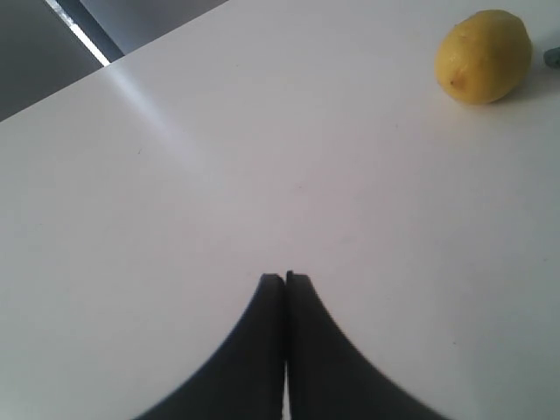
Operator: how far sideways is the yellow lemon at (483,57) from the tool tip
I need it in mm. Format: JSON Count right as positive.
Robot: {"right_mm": 124}
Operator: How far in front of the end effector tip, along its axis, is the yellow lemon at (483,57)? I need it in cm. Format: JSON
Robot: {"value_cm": 17.8}
